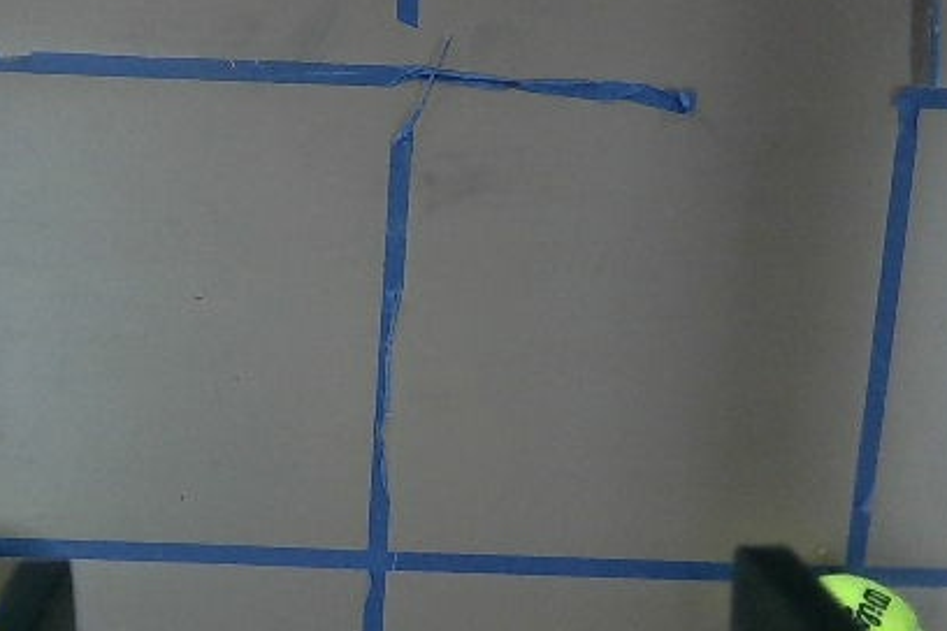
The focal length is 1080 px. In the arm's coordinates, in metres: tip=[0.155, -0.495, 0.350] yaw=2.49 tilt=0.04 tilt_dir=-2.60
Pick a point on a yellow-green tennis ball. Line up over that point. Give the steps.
Yellow-green tennis ball: pixel (876, 608)
Where the gripper would land: (338, 259)
Gap right in the picture ≈ 0.246 m
Gap up in the picture ≈ -0.168 m
Picture right, in the arm's axes = (cos(yaw), sin(yaw)) = (cos(2.49), sin(2.49)) = (-0.795, 0.606)
Picture up, in the arm's axes = (-sin(yaw), cos(yaw)) = (-0.606, -0.795)
Move = gap right × picture right + gap up × picture up = 0.246 × (-0.795, 0.606) + (-0.168) × (-0.606, -0.795) = (-0.094, 0.283) m
Goal = tip + move = (0.155, -0.495) + (-0.094, 0.283) = (0.061, -0.212) m
Distance to move = √((-0.094)² + 0.283²) = 0.298 m
Lined up to begin with (within 0.02 m)? 0.298 ≥ 0.02, so no
